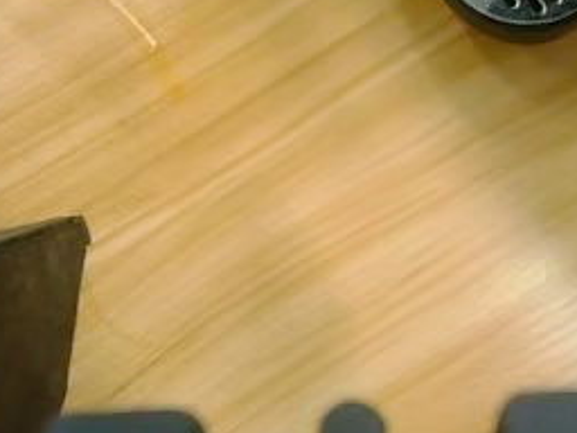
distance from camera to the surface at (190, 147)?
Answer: ~23.7cm
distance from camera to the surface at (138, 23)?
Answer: ~24.4cm
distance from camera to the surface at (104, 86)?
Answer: ~24.2cm
